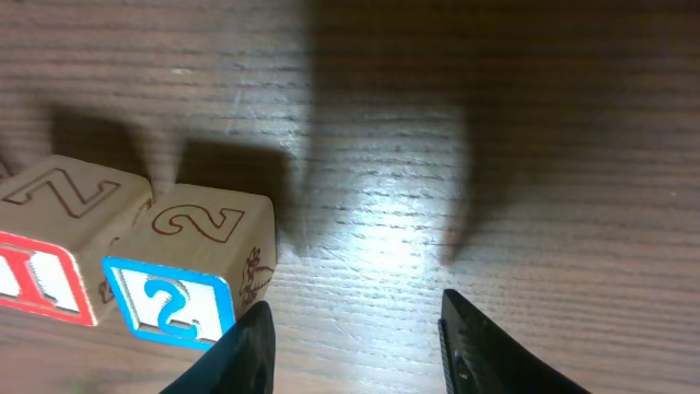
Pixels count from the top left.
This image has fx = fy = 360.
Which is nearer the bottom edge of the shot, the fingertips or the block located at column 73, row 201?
the fingertips
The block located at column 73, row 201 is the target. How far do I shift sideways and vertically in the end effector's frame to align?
6.7 cm left and 3.4 cm up
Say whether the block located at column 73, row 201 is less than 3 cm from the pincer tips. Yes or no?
no
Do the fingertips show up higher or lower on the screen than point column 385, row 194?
lower
